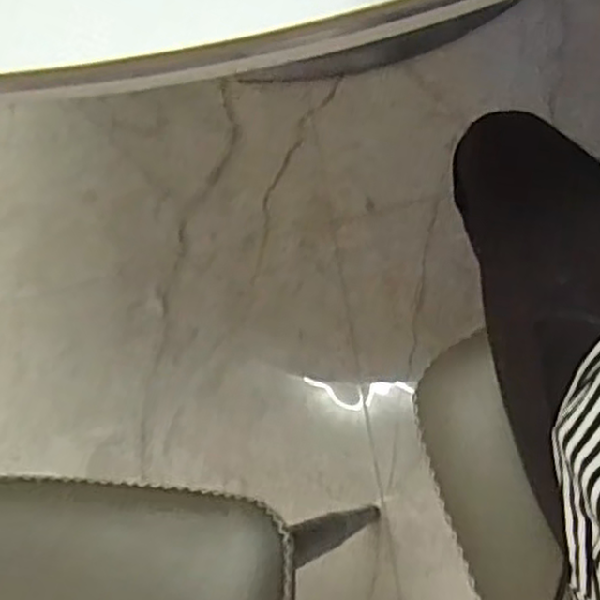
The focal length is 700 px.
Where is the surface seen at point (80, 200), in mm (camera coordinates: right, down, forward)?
(-326, -161, 1140)

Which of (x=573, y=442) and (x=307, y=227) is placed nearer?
(x=573, y=442)

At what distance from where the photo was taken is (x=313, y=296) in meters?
1.005

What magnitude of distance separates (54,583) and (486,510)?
0.329 meters

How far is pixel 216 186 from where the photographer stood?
109.8 centimetres

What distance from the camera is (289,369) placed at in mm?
1018

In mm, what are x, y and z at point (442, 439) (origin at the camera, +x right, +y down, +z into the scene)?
(113, 104, 567)

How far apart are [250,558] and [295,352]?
1.454 ft

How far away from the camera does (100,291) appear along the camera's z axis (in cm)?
113.2

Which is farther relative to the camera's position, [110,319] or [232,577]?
[110,319]

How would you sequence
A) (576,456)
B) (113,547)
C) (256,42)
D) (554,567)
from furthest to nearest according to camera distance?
(113,547), (554,567), (576,456), (256,42)

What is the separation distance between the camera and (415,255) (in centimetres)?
102.8

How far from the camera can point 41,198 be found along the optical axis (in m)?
1.158

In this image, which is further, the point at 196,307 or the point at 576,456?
the point at 196,307

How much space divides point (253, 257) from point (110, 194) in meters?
0.241

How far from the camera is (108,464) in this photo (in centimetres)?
106.4

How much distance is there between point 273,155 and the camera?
1.072 m

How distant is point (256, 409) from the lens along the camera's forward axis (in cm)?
104.7

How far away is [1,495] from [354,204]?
59.2 centimetres

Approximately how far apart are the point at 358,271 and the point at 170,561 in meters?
0.513

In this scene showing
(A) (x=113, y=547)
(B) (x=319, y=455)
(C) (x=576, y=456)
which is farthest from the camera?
(B) (x=319, y=455)

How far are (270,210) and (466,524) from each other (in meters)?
0.635

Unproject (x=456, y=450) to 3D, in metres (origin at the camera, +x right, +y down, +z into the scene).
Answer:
(0.122, 0.112, 0.563)
